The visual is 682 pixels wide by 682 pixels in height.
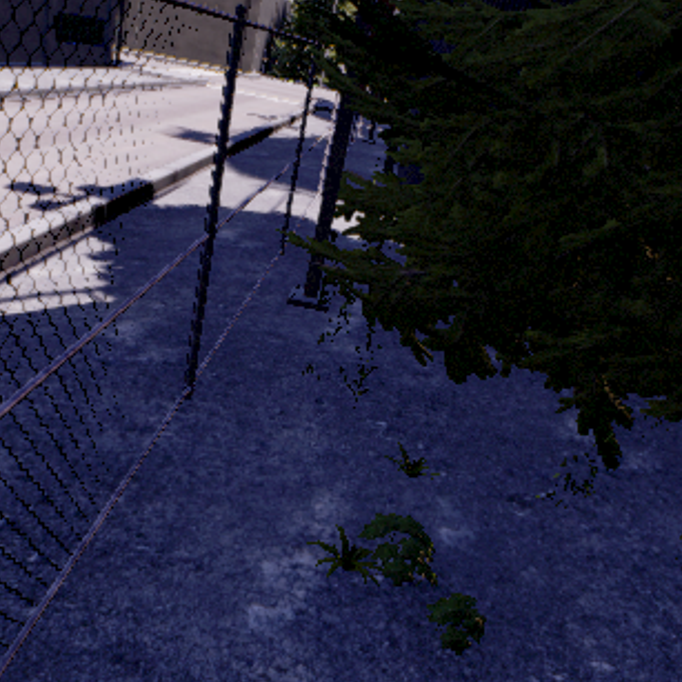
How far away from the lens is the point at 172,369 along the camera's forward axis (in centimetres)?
660

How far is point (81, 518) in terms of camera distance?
4427 mm

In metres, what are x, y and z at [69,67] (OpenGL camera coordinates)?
(-14.04, 14.11, -35.76)

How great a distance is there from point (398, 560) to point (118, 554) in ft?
5.64

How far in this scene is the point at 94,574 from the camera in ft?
13.2

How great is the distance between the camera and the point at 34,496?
4524mm

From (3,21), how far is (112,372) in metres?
30.7

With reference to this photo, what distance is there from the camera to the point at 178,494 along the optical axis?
16.0 feet

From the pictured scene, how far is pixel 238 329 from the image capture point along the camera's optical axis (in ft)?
25.7

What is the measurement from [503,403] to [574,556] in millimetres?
2430

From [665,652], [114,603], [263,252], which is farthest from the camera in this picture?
[263,252]

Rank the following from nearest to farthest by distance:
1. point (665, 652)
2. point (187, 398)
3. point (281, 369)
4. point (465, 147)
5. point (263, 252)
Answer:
point (665, 652) → point (187, 398) → point (465, 147) → point (281, 369) → point (263, 252)

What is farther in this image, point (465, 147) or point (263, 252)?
point (263, 252)

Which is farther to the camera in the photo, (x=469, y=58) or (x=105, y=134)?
(x=105, y=134)

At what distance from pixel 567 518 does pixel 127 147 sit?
51.2ft

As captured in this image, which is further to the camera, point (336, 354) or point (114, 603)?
point (336, 354)

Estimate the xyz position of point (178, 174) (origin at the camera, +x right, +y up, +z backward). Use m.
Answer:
(-3.54, 3.61, -15.13)

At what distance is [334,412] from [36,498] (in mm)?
2772

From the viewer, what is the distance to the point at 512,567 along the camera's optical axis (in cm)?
492

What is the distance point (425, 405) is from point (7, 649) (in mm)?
4439

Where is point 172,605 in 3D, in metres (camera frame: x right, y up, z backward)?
(-0.95, -1.47, -3.93)

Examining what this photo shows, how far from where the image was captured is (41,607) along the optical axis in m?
3.57

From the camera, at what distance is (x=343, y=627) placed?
407cm
